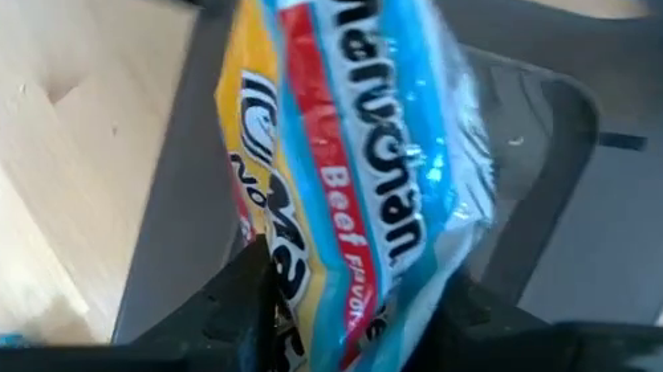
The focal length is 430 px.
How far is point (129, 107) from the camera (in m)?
0.20
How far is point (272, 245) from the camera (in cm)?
7.7
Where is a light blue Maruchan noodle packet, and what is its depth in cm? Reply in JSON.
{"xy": [378, 131], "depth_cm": 6.6}
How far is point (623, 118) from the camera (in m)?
0.15
